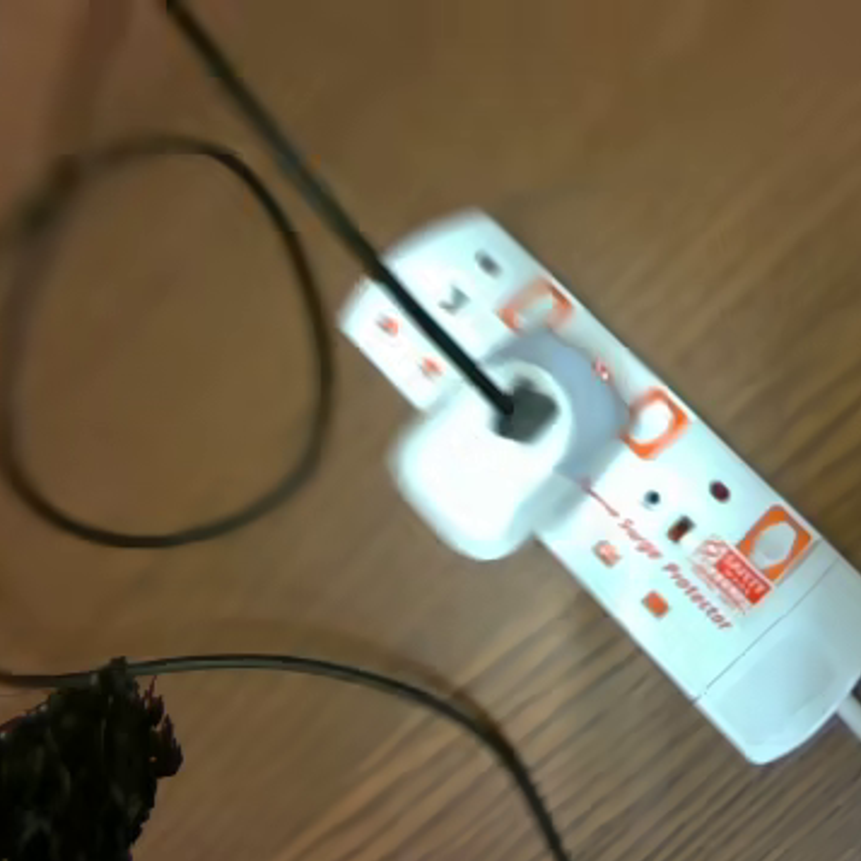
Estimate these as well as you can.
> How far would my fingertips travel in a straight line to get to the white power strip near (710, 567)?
16.2cm.
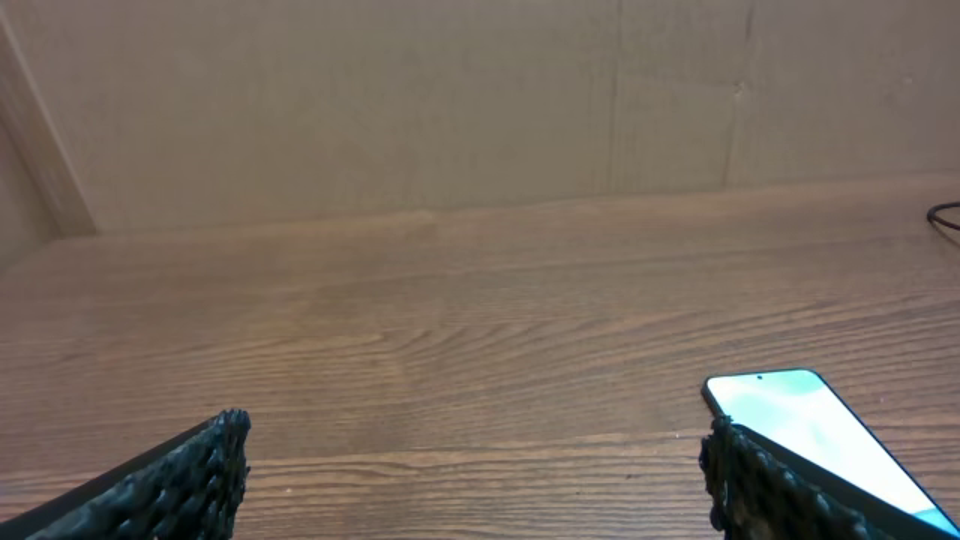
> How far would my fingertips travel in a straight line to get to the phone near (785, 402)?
27.9cm.
